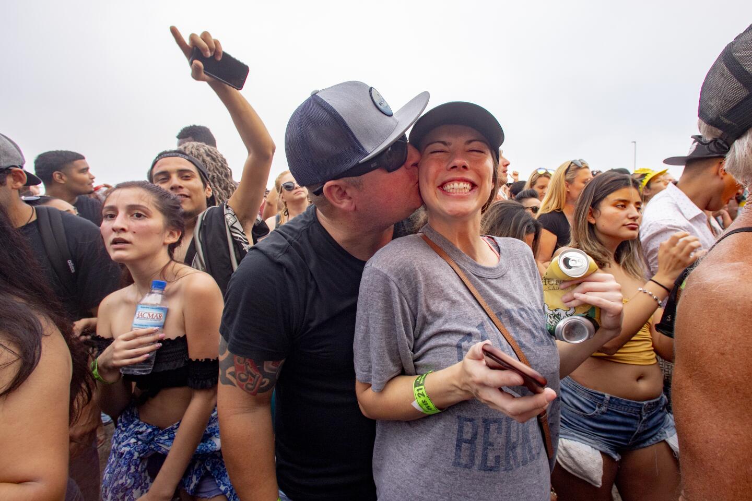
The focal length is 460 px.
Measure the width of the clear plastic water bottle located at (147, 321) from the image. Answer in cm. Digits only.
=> 7.1
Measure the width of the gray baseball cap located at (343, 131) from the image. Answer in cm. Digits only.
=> 14.9
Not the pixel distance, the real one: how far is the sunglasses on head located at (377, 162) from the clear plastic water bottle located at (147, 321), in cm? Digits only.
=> 65.3
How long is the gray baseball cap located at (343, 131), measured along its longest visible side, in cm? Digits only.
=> 27.8
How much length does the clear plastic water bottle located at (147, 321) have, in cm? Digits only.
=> 22.0
